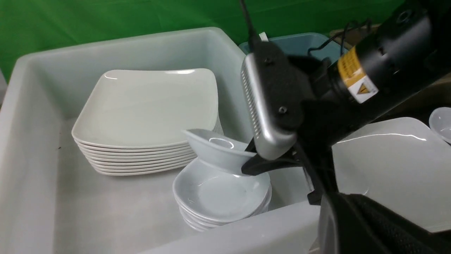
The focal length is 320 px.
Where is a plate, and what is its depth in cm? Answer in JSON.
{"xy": [154, 103], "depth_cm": 61.4}
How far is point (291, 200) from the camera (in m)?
0.48
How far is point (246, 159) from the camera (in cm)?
34.8
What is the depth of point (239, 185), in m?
0.47
